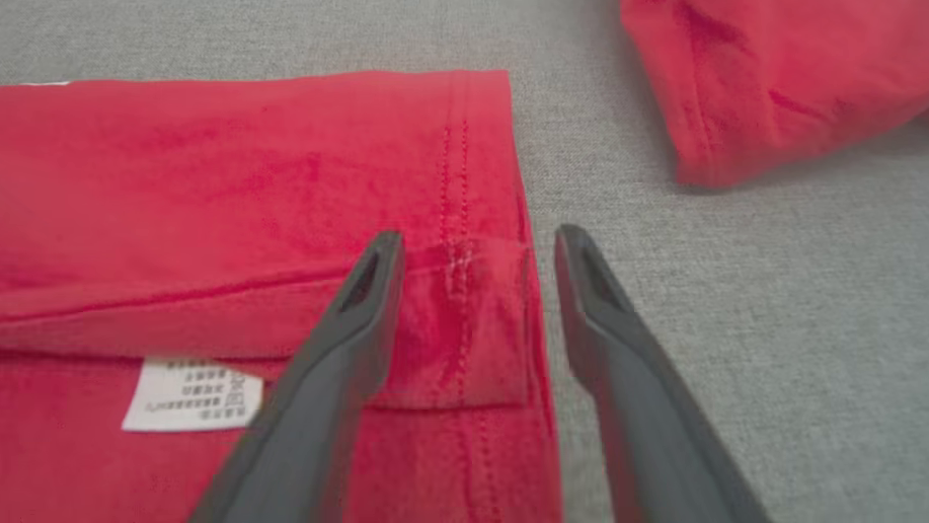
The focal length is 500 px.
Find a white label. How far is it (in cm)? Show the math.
Position in the image: (195, 394)
Endpoints: (192, 363), (192, 431)
Size in pixels = 431 - 363 = 68 px
Physical size ~ 1.3 cm
Depth = focal length * physical size / size in pixels = 500 * 1.3 / 68 = 9.6 cm
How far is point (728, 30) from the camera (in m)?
0.133
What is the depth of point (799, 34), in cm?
13.8
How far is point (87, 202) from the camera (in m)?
0.128
